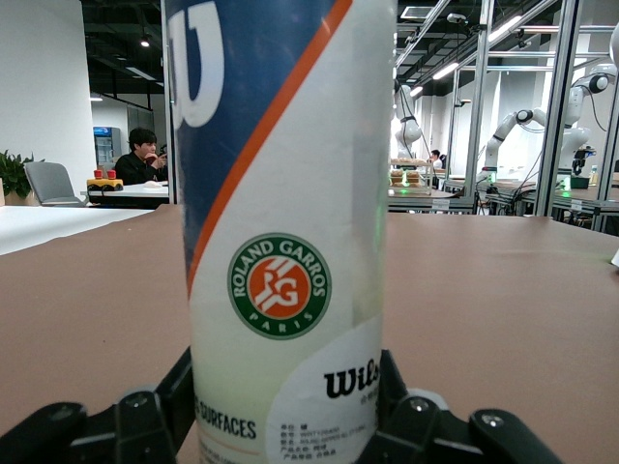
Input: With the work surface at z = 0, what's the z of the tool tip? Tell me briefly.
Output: To bring its tips level with the work surface, the hand must descend 6.2cm.
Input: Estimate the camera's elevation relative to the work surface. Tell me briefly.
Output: The lens's height over the work surface is 15.6cm.
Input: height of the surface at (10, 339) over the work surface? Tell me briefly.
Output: The surface at (10, 339) is 0.0cm above the work surface.
